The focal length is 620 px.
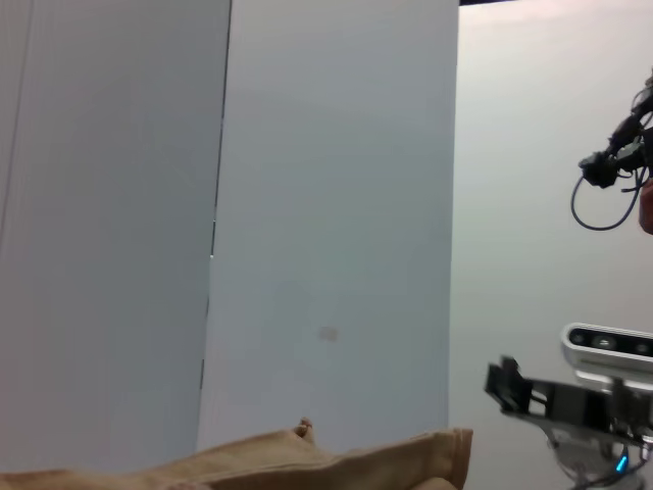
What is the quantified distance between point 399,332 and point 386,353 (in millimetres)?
44

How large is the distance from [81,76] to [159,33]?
19.9 cm

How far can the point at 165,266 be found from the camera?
0.945 meters

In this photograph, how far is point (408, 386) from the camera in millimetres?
1071

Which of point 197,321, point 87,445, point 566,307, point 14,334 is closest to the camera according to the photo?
point 14,334

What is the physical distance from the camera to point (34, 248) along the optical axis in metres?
0.690

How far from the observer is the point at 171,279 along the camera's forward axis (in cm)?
96.1

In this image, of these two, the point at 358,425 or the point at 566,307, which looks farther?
the point at 566,307

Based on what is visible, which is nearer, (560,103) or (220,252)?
(220,252)

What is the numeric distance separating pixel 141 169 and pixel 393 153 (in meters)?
0.448

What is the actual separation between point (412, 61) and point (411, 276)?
38.8 cm

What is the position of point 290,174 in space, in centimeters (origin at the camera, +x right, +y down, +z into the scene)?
(-5.2, -13.0, 109.5)

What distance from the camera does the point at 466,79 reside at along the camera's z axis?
2713 millimetres

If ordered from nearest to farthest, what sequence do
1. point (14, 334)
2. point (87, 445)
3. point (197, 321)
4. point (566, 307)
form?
1. point (14, 334)
2. point (87, 445)
3. point (197, 321)
4. point (566, 307)

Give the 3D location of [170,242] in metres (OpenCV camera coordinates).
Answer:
(-0.228, -0.008, 0.956)

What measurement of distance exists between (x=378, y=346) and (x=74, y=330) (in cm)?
51.2

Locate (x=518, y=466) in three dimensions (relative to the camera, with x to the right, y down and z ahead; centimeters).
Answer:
(68.2, 75.0, 215.2)

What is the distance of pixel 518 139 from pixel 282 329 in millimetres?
1796

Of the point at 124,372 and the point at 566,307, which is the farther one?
the point at 566,307

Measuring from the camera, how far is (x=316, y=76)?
1117mm

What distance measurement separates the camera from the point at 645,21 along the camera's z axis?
2428 millimetres

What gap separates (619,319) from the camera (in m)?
2.122

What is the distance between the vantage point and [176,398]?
0.978 metres
